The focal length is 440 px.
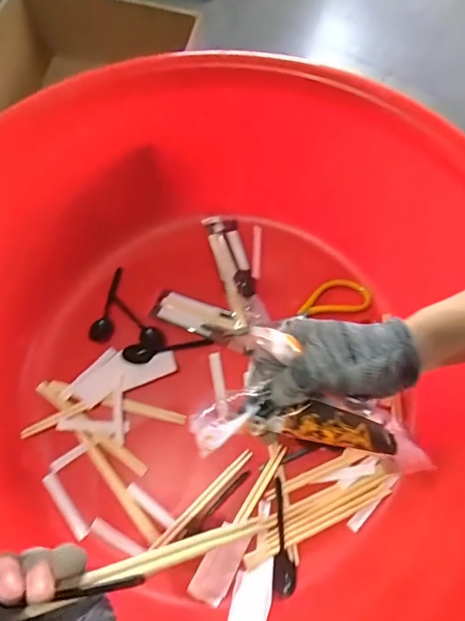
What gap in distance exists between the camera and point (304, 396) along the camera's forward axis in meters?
0.319

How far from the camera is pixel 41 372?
627 mm

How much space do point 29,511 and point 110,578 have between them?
304 mm

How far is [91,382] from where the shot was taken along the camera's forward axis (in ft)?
1.964

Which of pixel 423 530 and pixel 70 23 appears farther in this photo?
pixel 70 23

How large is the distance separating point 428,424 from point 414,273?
0.188m

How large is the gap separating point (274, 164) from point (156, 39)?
1.154 feet

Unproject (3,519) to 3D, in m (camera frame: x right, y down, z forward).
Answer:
(-0.249, 0.227, 0.489)

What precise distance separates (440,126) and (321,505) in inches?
17.71

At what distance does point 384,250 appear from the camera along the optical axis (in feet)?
1.873

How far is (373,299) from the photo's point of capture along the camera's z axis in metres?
0.612

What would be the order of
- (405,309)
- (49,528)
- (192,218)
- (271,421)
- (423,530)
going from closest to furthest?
(271,421)
(423,530)
(49,528)
(405,309)
(192,218)

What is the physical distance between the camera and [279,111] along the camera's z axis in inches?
20.62

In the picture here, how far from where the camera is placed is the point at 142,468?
56.2 cm

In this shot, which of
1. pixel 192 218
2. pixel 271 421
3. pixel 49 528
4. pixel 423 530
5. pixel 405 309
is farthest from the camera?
pixel 192 218

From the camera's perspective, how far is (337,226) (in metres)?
0.602

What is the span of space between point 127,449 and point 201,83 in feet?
1.506

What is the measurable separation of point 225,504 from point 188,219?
41.0cm

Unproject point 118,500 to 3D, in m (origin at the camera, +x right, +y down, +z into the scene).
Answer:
(-0.140, 0.235, 0.551)

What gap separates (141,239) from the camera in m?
0.700

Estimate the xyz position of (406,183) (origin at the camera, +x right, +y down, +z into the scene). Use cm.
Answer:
(20.0, -14.6, 50.4)
